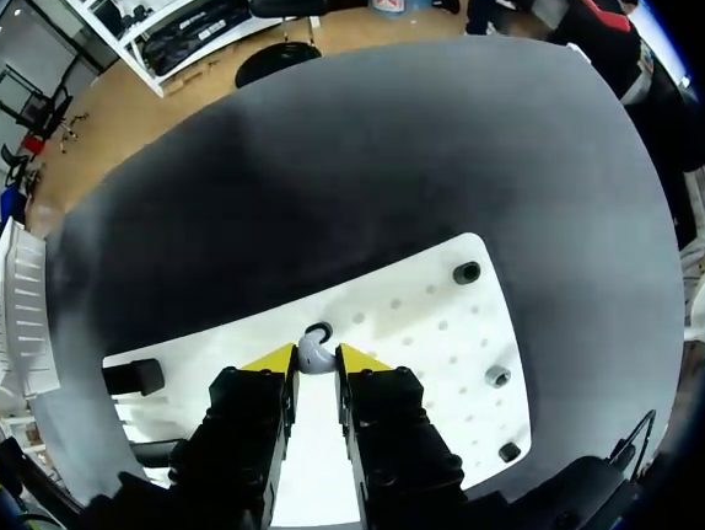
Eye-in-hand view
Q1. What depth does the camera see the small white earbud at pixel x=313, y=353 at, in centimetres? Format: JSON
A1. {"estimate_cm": 9.5}

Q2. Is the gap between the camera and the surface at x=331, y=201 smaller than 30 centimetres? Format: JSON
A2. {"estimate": true}

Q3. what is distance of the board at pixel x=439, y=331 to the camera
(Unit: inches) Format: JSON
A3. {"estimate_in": 5.0}

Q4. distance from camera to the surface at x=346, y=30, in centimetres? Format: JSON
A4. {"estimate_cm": 111.6}

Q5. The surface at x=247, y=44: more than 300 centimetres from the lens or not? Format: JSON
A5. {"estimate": false}

